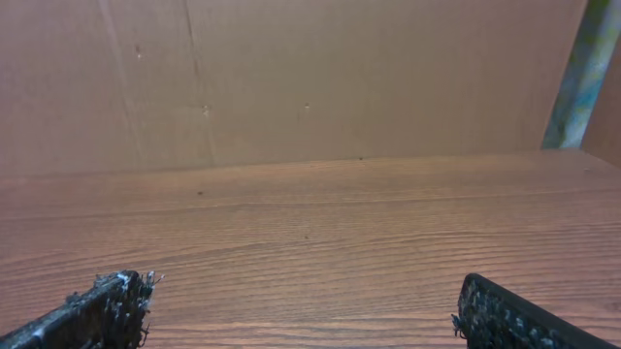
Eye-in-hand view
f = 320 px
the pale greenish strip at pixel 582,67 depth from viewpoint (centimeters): 57.3
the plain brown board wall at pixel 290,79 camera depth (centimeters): 57.4
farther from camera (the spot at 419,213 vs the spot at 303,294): spot at 419,213
